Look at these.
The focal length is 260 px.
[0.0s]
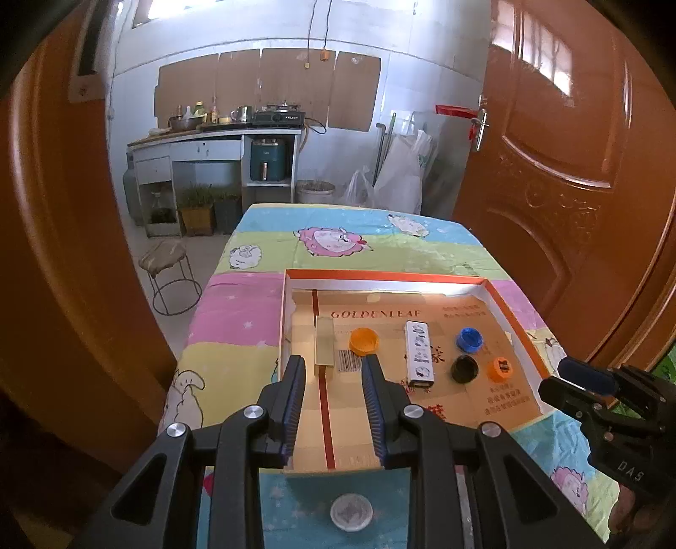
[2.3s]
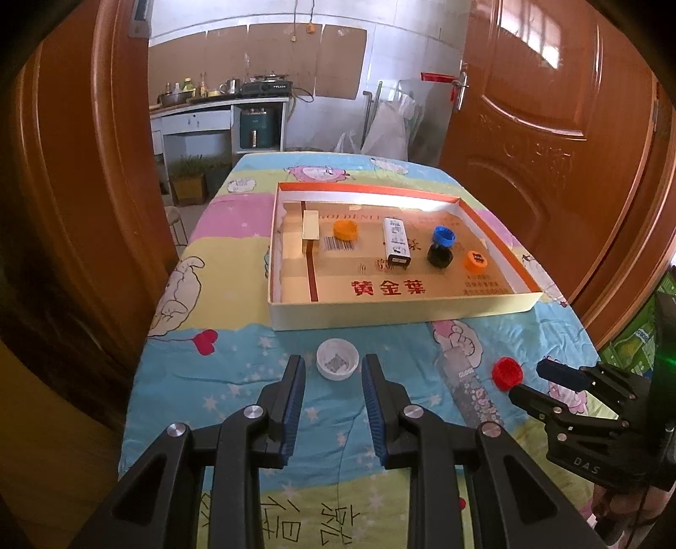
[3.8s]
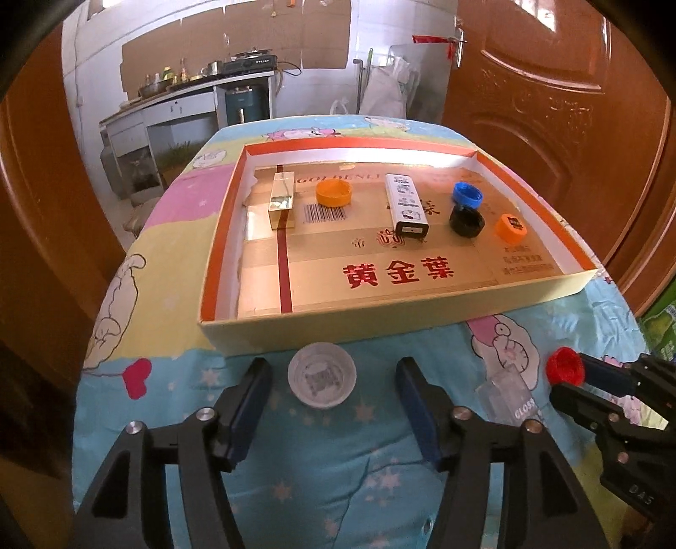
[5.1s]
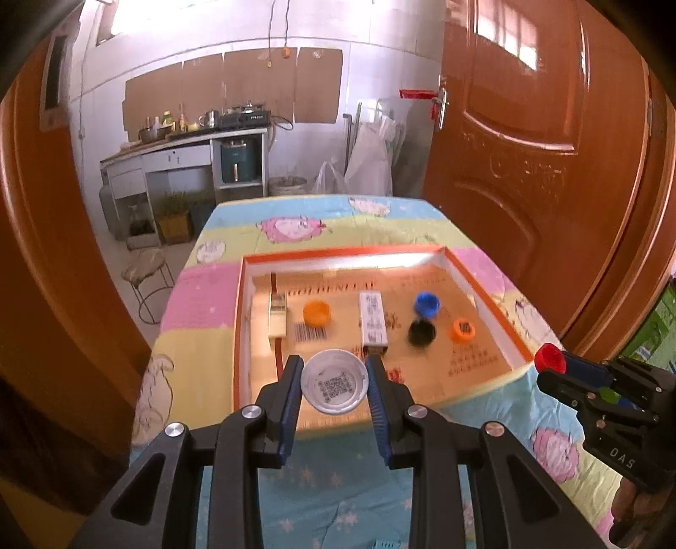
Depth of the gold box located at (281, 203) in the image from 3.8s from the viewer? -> It's 0.18 m away.
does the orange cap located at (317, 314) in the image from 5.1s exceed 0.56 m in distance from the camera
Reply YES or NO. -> NO.
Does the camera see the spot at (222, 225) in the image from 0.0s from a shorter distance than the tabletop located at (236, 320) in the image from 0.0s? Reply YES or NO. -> NO.
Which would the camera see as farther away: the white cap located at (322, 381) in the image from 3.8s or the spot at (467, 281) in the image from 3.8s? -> the spot at (467, 281) in the image from 3.8s
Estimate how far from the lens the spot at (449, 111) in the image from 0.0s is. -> 1.16 m or so.
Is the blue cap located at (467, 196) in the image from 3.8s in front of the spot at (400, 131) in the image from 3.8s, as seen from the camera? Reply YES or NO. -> YES.
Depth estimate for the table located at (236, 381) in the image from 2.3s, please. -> Roughly 0.17 m from the viewpoint.
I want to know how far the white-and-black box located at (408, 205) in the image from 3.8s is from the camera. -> 0.19 m.
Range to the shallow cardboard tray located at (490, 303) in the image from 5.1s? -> Close to 0.29 m.
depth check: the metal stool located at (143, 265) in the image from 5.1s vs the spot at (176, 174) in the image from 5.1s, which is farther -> I'd go with the spot at (176, 174) in the image from 5.1s.
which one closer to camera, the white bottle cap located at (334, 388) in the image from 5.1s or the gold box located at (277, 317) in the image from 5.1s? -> That's the white bottle cap.
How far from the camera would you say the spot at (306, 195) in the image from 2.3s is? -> It's roughly 0.35 m from the lens.
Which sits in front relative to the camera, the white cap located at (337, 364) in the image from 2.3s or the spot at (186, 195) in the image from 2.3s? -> The white cap located at (337, 364) in the image from 2.3s is nearer.
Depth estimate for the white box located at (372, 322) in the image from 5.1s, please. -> 0.27 m.
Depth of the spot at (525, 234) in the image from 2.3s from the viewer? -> I'd say 0.60 m.
